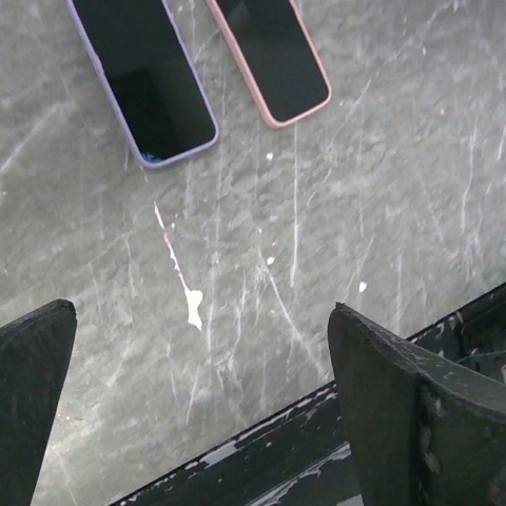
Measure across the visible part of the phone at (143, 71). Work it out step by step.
True size ≈ 7.6 cm
Edges: (104, 89), (186, 52)
Size in the image = √((186 - 104)² + (89 - 52)²) = 90 px
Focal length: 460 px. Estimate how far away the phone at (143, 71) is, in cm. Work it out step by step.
Depth = focal length · true size / size in the image = 460 · 7.6 / 90 = 38.8 cm
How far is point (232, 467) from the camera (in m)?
0.402
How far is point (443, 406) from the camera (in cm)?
7.3
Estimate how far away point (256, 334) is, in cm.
41.2
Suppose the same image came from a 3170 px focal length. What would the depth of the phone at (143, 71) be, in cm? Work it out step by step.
Depth = focal length · true size / size in the image = 3170 · 7.6 / 90 = 267.7 cm
